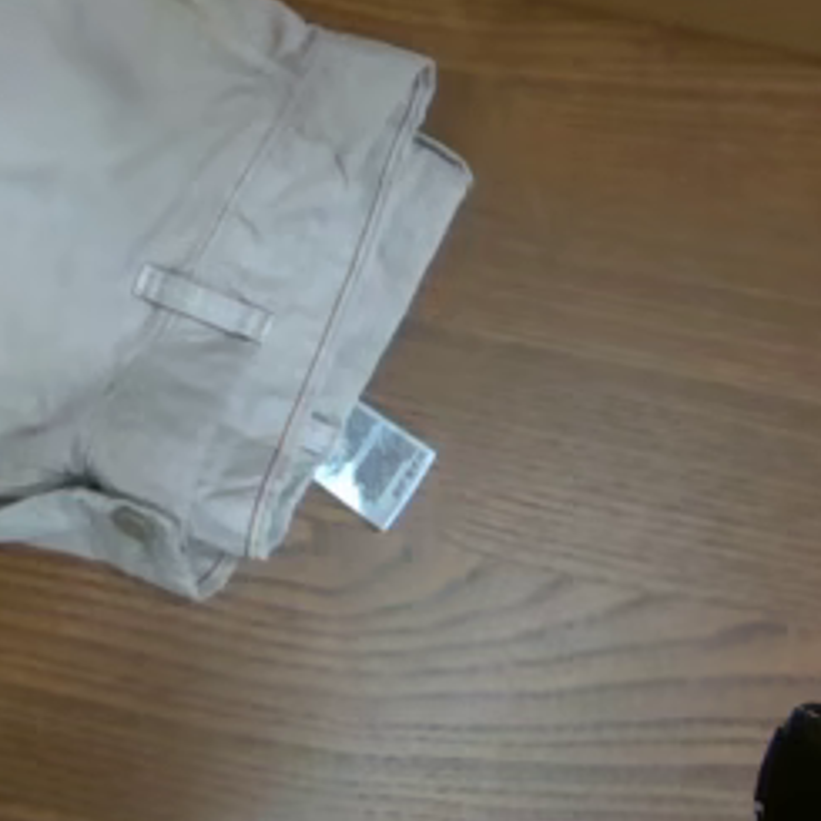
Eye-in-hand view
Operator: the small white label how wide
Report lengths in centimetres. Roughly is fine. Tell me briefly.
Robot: 4 cm
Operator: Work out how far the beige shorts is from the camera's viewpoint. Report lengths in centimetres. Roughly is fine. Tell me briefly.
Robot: Roughly 40 cm.
